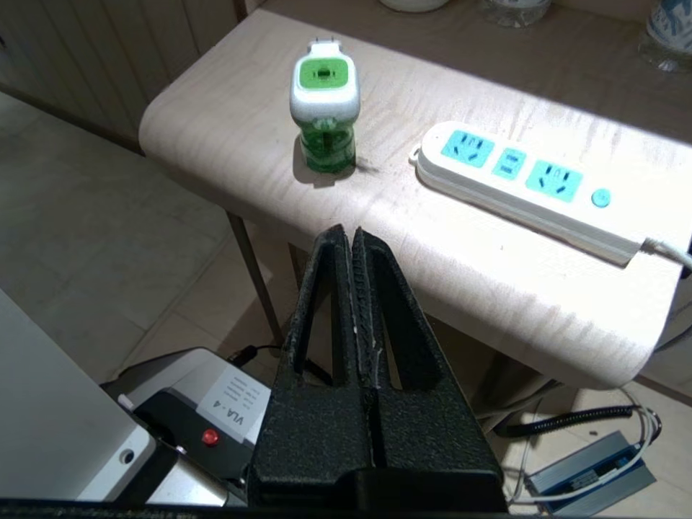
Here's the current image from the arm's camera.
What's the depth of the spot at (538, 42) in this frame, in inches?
18.5 inches
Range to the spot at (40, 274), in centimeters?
119.8 centimeters
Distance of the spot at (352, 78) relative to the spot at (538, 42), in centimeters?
25.0 centimeters
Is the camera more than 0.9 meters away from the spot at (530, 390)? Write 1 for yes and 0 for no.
0
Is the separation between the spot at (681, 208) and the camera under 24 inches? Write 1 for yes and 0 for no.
1
